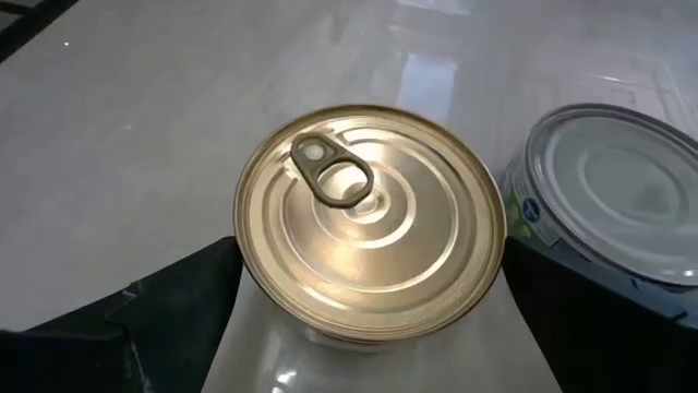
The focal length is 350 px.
> Depth check: which is nearer the camera, the surface at (506, 75) or the surface at (154, 173)?
1. the surface at (154, 173)
2. the surface at (506, 75)
1
> Is the surface at (423, 365) nearer the camera than the surface at (23, 84) is?
1. Yes
2. No
1
> In this picture, how far from the camera is the surface at (589, 213)?
1. 27.9 cm
2. 5.8 cm
3. 12.8 cm
3
> Tell me the distance from the camera to the surface at (645, 123).
1. 14.8 cm
2. 5.3 cm
3. 8.8 cm
4. 24.6 cm
1
> Need depth of the surface at (494, 367) from the camera.
1. 7.0 cm
2. 13.3 cm
3. 3.6 cm
2
> Estimate, in the real 3D scene, the distance from the surface at (154, 173) to the surface at (589, 213).
1. 62.7 cm
2. 41.9 cm
3. 27.9 cm
4. 18.6 cm
4
